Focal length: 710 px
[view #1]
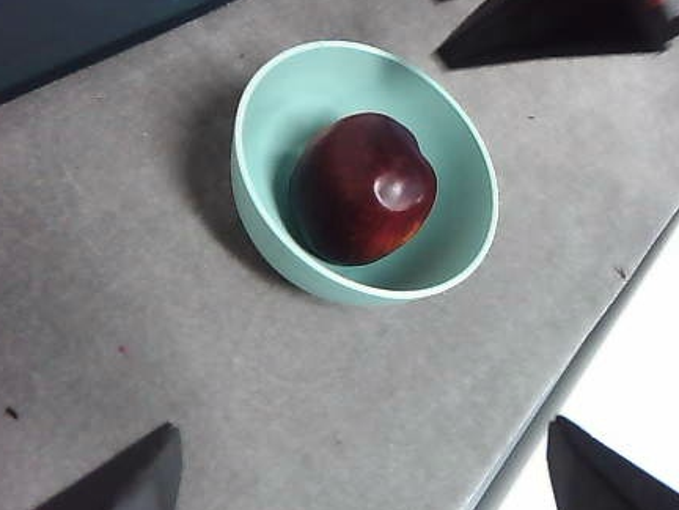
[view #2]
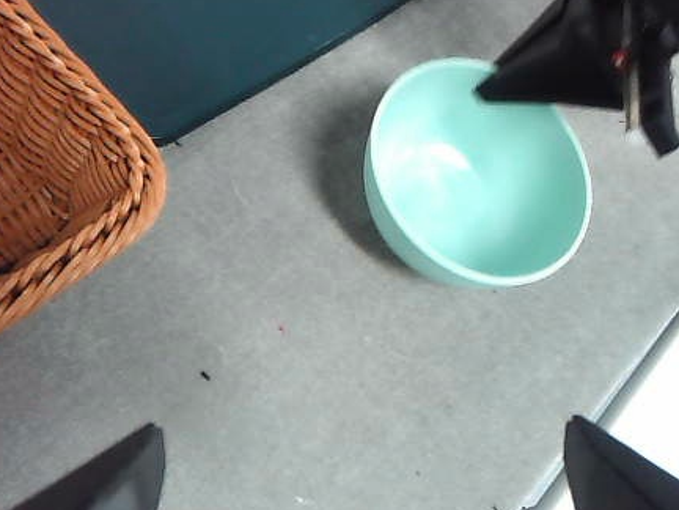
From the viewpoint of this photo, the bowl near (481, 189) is 415 mm away.
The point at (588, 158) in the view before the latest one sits 437 mm from the camera.
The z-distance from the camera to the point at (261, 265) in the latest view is 363 mm.
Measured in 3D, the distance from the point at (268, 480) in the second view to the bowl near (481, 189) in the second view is 203 mm.
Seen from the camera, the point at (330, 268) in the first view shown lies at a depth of 327 mm.
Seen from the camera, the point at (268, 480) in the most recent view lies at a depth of 325 mm.
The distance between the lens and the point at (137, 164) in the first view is 313 mm.
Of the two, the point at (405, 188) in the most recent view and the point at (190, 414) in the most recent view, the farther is the point at (405, 188) in the most recent view.
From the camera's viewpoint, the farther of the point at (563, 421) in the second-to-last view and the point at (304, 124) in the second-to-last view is the point at (304, 124) in the second-to-last view.
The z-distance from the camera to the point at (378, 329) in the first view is 329 mm.
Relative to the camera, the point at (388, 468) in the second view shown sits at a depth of 343 mm.
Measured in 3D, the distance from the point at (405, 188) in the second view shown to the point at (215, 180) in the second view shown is 106 mm.
